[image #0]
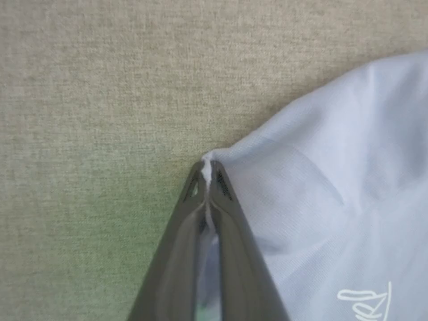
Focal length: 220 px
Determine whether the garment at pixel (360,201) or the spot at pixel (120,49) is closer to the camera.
the spot at pixel (120,49)

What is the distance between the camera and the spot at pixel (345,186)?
11.3 cm

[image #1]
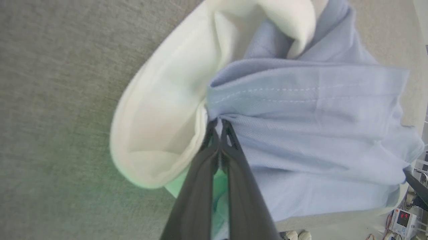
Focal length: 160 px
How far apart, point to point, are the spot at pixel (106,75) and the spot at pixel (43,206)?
8.2 cm

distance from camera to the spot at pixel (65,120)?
7.8 cm

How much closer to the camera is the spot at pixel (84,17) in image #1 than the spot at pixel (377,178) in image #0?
5.0 cm

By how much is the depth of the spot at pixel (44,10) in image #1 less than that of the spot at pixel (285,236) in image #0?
3.9 cm

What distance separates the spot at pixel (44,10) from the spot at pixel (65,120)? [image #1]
4.9 cm

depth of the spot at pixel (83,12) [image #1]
7.0 cm

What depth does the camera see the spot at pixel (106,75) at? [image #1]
8.1 cm

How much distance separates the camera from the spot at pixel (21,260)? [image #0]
9.3 cm

